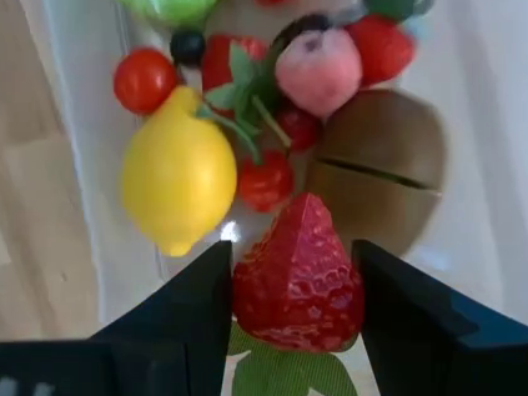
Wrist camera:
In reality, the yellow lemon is 0.048 m wide.
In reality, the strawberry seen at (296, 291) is 0.028 m wide.
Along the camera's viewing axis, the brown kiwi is 0.137 m out.
